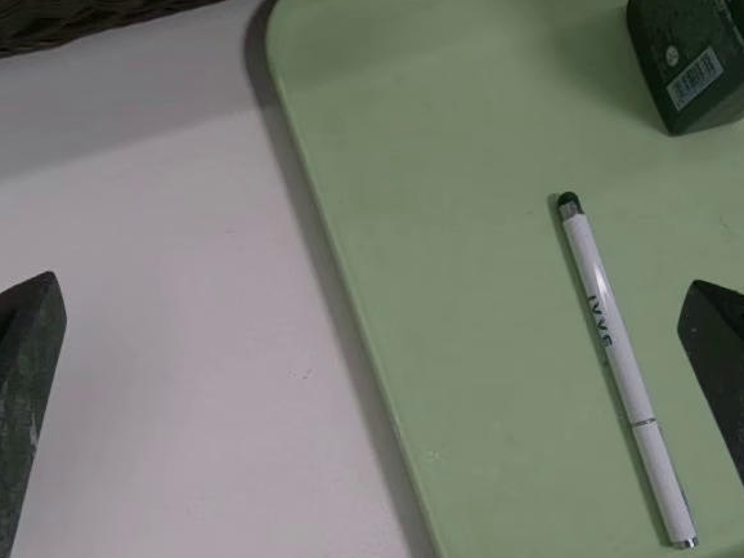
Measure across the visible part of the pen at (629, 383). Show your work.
True size ≈ 13.9 cm
Endpoints: (564, 193), (686, 547)
Size in the image = √((686 - 564)² + (547 - 193)²) = 374 px
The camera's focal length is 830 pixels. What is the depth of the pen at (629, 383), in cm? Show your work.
Depth = focal length × true size / size in the image = 830 × 13.9 / 374 = 30.8 cm
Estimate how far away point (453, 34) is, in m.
0.341
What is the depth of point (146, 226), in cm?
31.3
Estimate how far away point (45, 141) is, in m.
0.317
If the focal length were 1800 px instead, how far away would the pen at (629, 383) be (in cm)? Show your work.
Depth = focal length × true size / size in the image = 1800 × 13.9 / 374 = 66.9 cm
